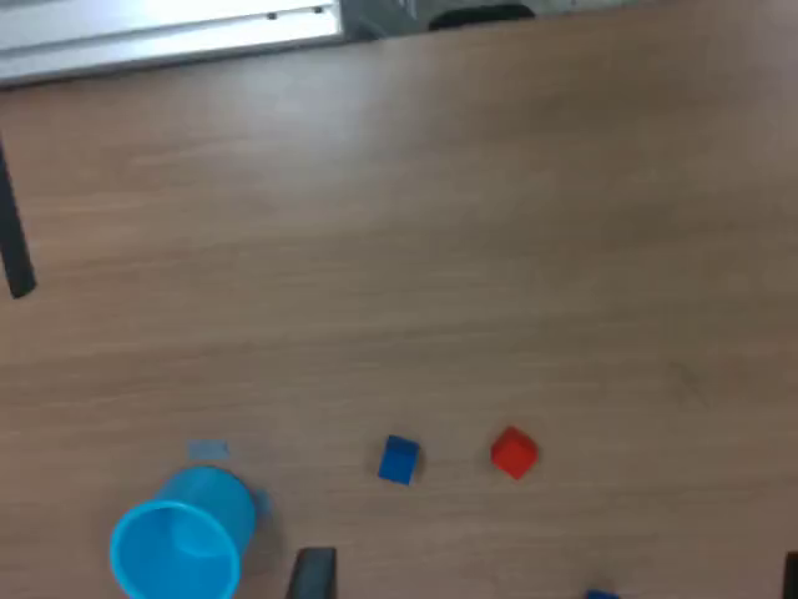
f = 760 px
From the blue cup at x=178, y=545, in which camera directions and by how much does the blue cube at x=400, y=456 lie? Left/right, up/down, forward/back please. I need it in m. Count right and up and forward as positive.
[0.19, 0.09, -0.06]

if the fingers only open to 0.06 m, is the blue cube at x=400, y=456 narrow enough for them? (yes/no)
Yes.

